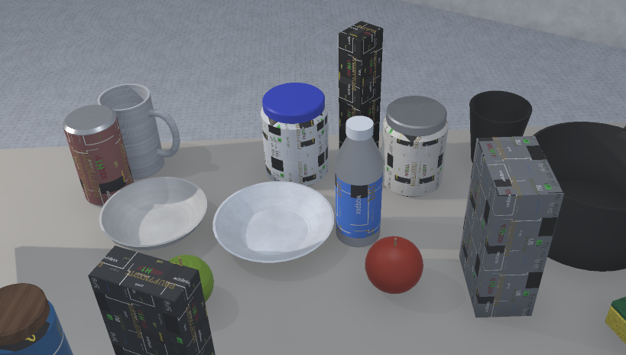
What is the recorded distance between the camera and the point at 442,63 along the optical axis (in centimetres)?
278.7

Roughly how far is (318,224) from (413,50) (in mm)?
2199

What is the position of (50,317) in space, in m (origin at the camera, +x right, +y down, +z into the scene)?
(-0.221, 0.118, 0.551)

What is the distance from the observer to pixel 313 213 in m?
0.833

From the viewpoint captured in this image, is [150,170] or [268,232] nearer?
[268,232]

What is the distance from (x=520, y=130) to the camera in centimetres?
85.9

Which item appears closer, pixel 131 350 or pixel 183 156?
pixel 131 350

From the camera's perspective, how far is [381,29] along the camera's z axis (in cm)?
80.8

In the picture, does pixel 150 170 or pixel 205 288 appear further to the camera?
pixel 150 170

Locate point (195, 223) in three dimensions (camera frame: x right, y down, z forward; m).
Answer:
(-0.147, 0.058, 0.819)

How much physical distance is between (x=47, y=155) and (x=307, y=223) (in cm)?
42.0

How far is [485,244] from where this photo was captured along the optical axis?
2.144 feet

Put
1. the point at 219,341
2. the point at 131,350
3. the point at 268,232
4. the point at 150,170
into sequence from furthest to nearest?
the point at 150,170
the point at 268,232
the point at 219,341
the point at 131,350

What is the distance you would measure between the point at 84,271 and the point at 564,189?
0.616 m

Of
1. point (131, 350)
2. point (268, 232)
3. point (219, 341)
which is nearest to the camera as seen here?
point (131, 350)

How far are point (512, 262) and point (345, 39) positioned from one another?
0.331 meters

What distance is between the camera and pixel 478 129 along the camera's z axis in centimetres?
87.1

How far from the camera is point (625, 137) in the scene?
81.2 cm

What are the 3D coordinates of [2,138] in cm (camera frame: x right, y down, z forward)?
(-115.3, -14.3, 243.7)

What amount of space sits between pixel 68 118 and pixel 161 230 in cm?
18.2

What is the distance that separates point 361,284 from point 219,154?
12.68 inches

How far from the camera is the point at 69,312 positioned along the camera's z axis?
2.396ft

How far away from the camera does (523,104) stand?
885mm
